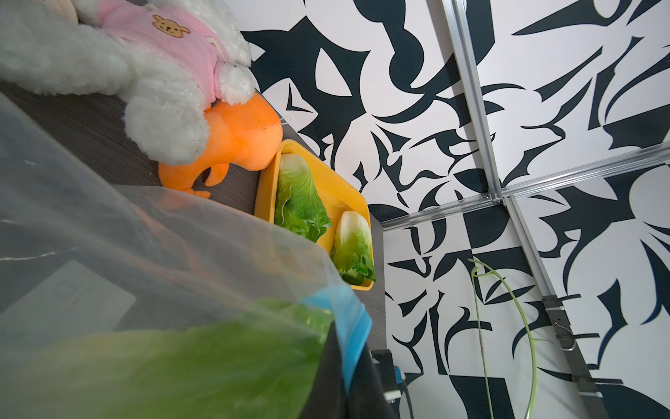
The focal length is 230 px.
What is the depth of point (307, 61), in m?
0.486
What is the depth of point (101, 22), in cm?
26.7
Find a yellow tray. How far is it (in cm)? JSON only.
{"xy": [340, 198], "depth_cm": 64.2}
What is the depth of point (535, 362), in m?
0.554
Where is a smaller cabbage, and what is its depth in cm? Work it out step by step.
Pixel: (352, 246)
Edge pixels: (347, 211), (355, 284)
Size in pixels = sqrt((355 - 347)^2 + (284 - 211)^2) = 73 px
Physical size: about 17.0 cm
Distance from the camera = focal length * physical size / size in pixels = 230 * 17.0 / 73 = 53.6 cm
